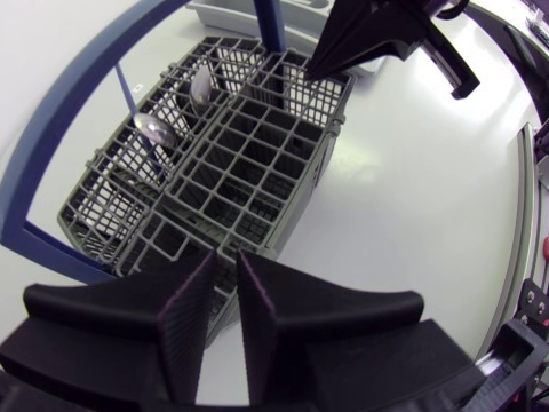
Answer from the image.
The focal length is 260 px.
**Is the spot at pixel 398,26 farther from the camera than the spot at pixel 420,153, or is it the other way around?**
The spot at pixel 420,153

**In this photo, does the spot at pixel 82,227 lie less than 80 millimeters from the point the shot was taken from? Write 1 for yes and 0 for no.**
0

**Find the distance between the spot at pixel 340,142 and the camera.**
297 millimeters

**Along the viewing direction, how far away is the spot at pixel 46,282?**
239 millimeters

**Let me know the depth of the spot at pixel 453,184.**
274 millimeters

**distance the spot at pixel 82,227 and the spot at pixel 453,184**
390 millimeters

**Range to the spot at pixel 351,116?**
310 millimeters

